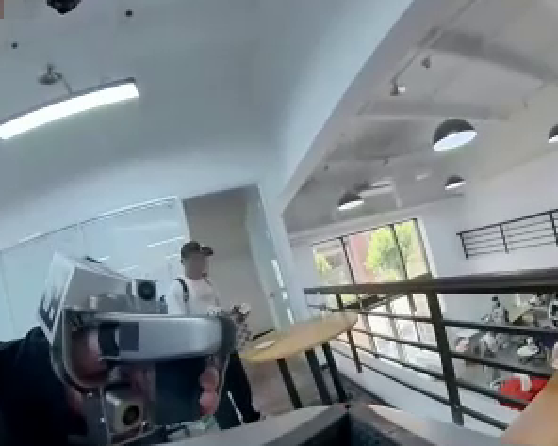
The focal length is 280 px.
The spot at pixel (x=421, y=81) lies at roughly 335 cm from the camera.
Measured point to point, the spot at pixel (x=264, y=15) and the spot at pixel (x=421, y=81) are 225 cm apart.
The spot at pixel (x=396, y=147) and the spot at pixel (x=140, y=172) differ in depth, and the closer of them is the spot at pixel (x=140, y=172).
